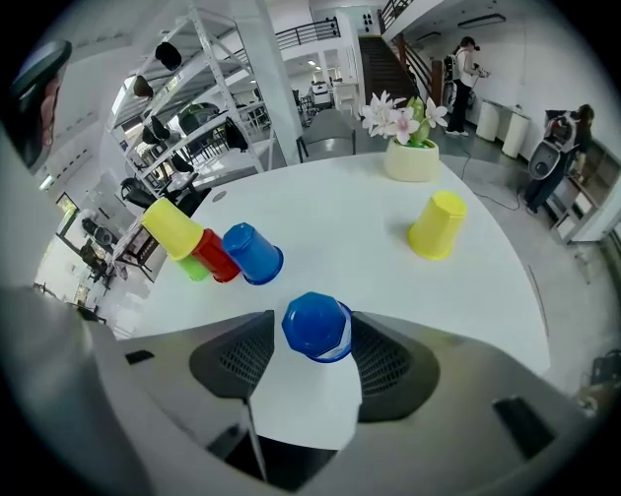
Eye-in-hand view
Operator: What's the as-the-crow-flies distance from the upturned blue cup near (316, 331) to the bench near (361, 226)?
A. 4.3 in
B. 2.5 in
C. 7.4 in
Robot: C
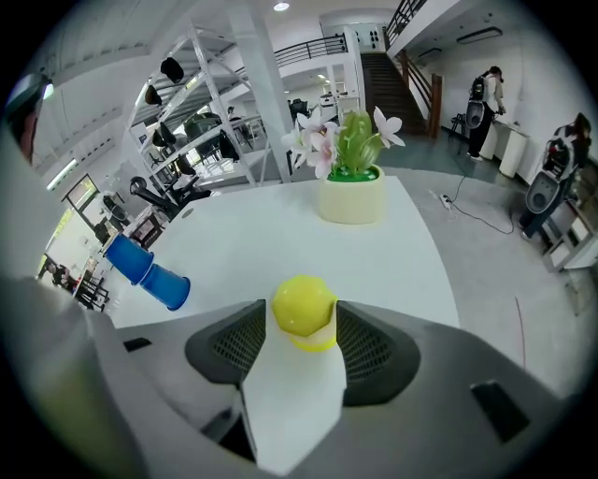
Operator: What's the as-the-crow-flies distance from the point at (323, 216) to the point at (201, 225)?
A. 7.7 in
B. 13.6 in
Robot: B
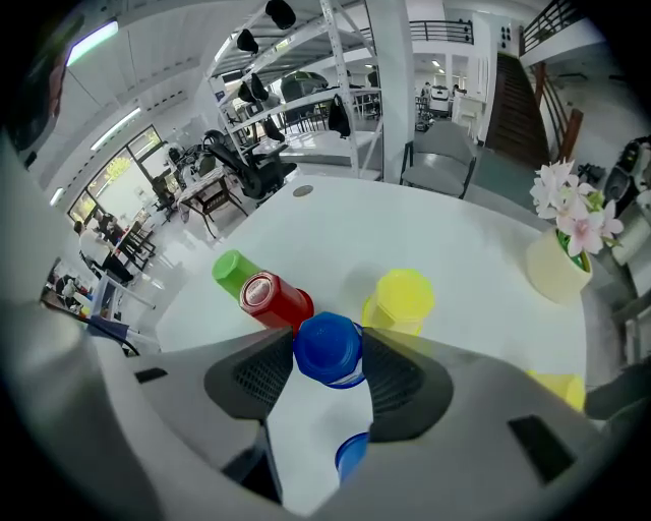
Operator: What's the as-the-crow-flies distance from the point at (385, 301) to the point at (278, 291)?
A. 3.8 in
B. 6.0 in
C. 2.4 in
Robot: A
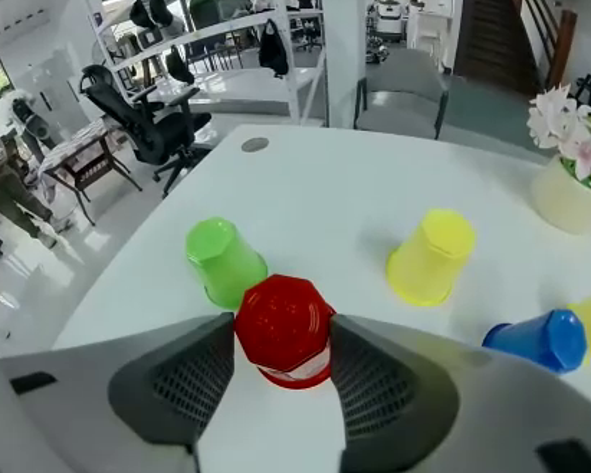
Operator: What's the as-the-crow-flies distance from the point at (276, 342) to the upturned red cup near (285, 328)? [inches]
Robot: 0.3 in
